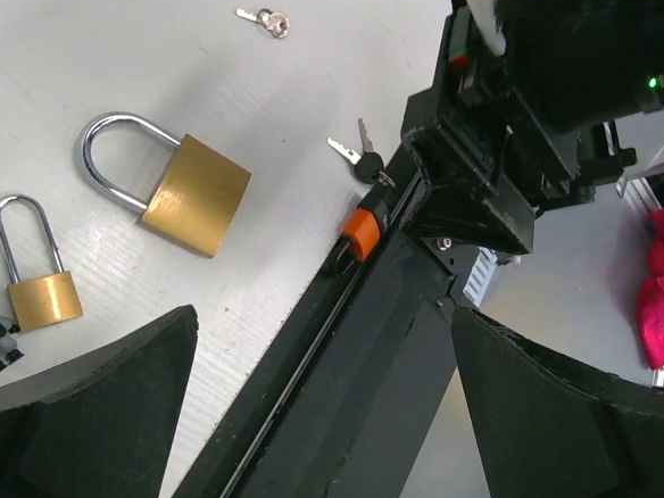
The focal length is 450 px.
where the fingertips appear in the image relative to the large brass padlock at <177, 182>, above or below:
below
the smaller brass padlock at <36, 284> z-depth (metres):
0.230
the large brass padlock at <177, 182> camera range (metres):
0.274
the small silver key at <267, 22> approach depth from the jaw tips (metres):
0.278
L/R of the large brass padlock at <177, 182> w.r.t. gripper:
left
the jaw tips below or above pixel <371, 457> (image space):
above
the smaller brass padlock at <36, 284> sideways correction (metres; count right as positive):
-0.150
